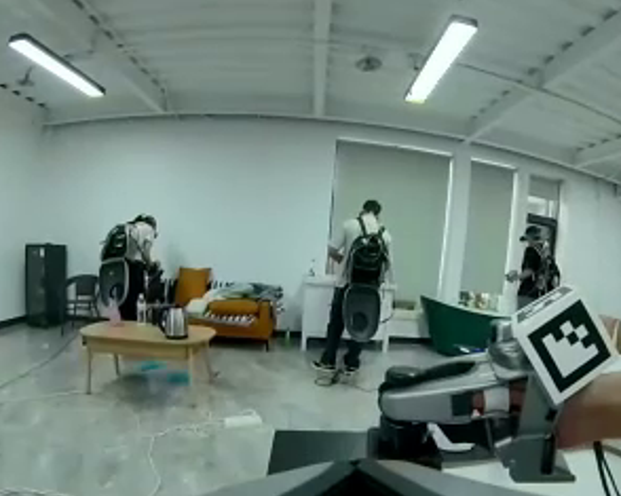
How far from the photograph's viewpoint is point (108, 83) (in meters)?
3.35

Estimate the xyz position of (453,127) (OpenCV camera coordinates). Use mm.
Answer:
(1775, -1595, 3832)

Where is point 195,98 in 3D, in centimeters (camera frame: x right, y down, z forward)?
(-143.1, -188.7, 385.4)

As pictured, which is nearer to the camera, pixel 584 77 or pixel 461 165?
pixel 584 77

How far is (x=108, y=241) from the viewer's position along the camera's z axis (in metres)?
3.01

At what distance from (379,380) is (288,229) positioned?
2.20 metres

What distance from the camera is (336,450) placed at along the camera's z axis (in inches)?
17.17

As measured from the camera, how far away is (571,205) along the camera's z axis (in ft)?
13.06

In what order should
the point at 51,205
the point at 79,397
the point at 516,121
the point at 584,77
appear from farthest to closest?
the point at 51,205
the point at 516,121
the point at 584,77
the point at 79,397

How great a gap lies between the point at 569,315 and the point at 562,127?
4551 millimetres

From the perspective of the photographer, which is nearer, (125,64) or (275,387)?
(275,387)

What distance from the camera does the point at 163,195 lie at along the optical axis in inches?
158.65

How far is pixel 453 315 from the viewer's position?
3.31 metres

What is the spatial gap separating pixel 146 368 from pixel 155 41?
2971mm

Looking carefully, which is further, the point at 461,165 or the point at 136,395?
the point at 461,165

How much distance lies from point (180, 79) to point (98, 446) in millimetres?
3611

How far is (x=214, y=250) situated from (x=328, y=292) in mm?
1591

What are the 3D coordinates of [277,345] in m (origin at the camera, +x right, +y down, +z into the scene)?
(-0.398, 1.130, 3.624)

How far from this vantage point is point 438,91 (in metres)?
3.27

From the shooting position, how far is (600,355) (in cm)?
16.1

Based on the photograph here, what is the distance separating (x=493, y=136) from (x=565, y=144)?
110.7cm

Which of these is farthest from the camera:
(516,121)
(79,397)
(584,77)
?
(516,121)

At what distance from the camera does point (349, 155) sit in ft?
13.61
